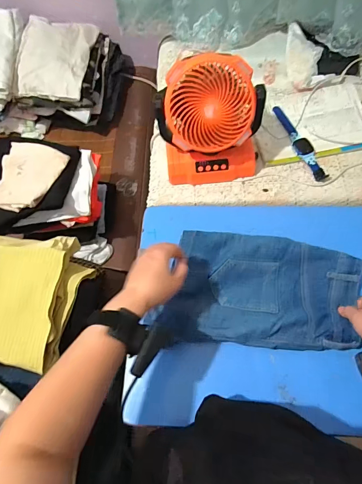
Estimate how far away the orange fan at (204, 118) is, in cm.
60.6
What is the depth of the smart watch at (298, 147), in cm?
71.5
